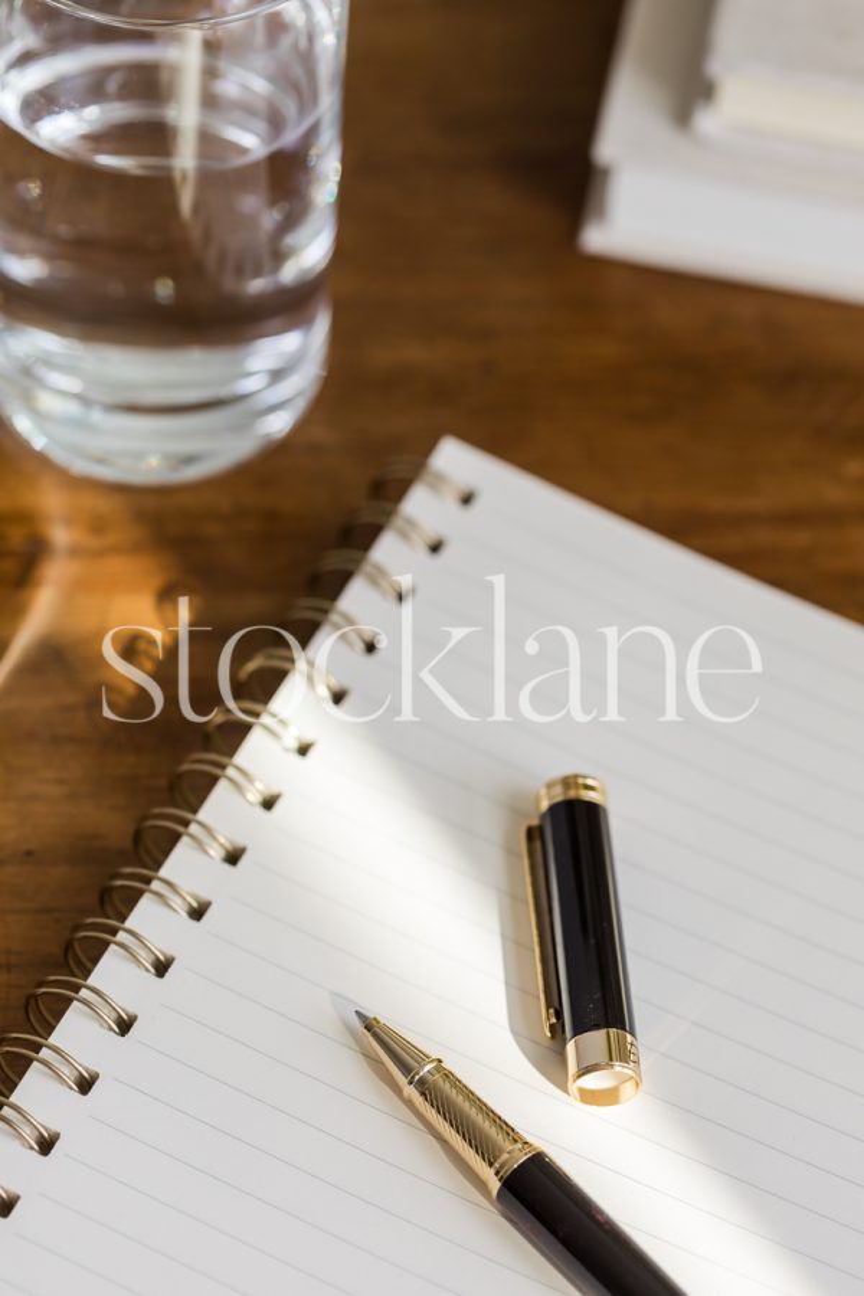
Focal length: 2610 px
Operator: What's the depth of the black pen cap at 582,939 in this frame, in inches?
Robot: 17.8
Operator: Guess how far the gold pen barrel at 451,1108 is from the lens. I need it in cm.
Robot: 43.4
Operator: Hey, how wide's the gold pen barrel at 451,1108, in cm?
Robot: 0.9
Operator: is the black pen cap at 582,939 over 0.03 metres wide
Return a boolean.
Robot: false
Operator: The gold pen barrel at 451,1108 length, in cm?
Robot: 3.5
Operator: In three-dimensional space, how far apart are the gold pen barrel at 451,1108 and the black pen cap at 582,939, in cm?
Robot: 3.9
